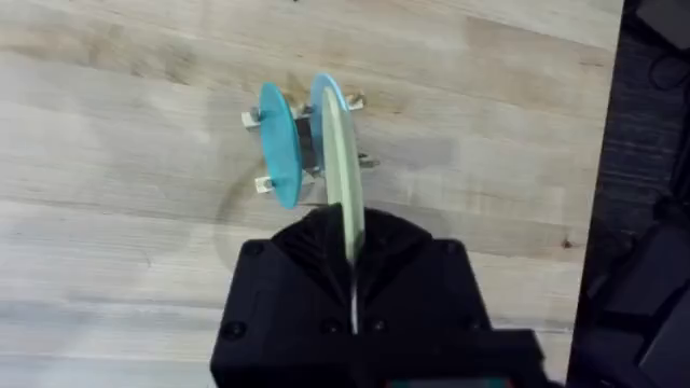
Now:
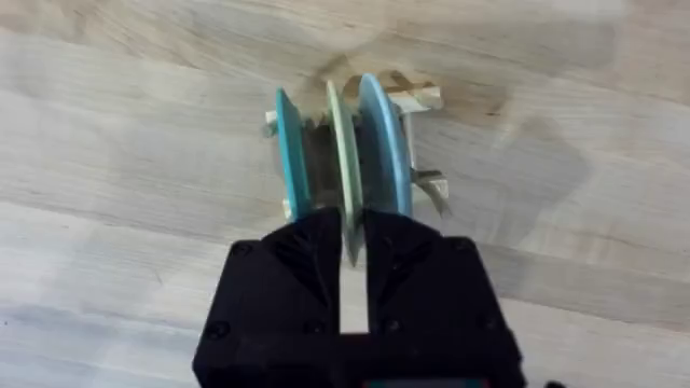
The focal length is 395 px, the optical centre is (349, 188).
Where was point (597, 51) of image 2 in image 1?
[454, 72]
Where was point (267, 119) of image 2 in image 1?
[243, 119]
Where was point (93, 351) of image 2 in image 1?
[76, 342]
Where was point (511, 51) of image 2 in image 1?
[403, 72]
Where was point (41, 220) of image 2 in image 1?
[38, 214]
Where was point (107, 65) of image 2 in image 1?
[114, 83]
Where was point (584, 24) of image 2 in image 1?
[443, 56]
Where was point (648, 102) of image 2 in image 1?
[488, 103]
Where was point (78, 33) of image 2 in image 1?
[92, 60]
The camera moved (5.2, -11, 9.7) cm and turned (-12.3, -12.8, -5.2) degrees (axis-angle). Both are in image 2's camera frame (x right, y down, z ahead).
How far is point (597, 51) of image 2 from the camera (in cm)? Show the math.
In image 1: (454, 72)
Lens distortion: small
Without the rotation = (454, 72) rotated by (12.3, 12.8, 5.2) degrees = (590, -29)
Parallax in y = -29 - 51 = -80 px
Pixels from centre = -29 - 188 = -217 px
Depth = (focal length * move down - pixels from centre * move ahead) / parallax = (395 * (-11) - (-217) * 9.7) / (-80) = (-4345 - (-2104.9)) / (-80) = -2240.1 / (-80) = 28.0 cm
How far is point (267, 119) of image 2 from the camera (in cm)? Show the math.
In image 1: (243, 119)
Lens distortion: small
Without the rotation = (243, 119) rotated by (12.3, 12.8, 5.2) degrees = (341, 25)
Parallax in y = 25 - 119 = -94 px
Pixels from centre = 25 - 188 = -163 px
Depth = (focal length * move down - pixels from centre * move ahead) / parallax = (395 * (-11) - (-163) * 9.7) / (-94) = (-4345 - (-1581.1)) / (-94) = -2763.9 / (-94) = 29.4 cm
